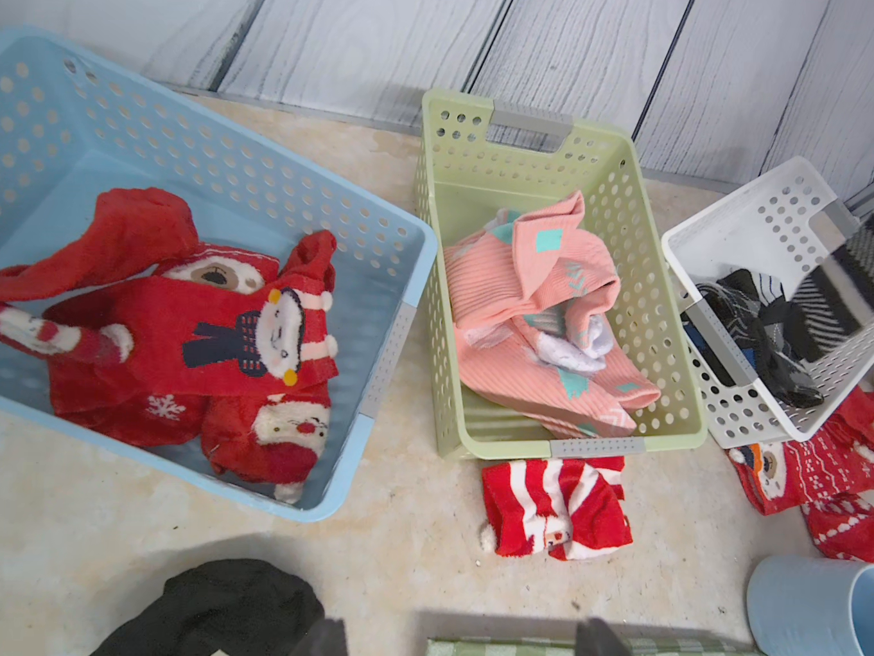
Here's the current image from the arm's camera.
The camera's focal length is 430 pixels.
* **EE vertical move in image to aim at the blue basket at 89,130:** up
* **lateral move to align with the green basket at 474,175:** right: 26 millimetres
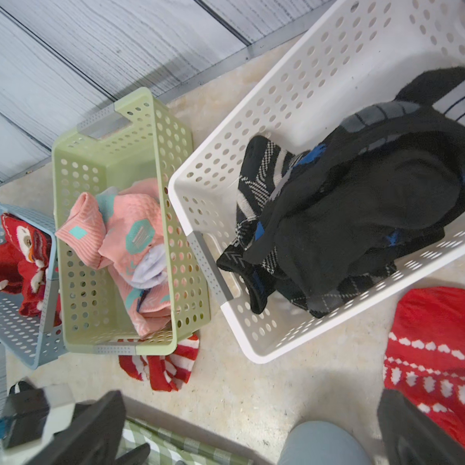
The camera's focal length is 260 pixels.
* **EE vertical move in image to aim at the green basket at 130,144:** up
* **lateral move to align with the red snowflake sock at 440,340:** right: 174 millimetres
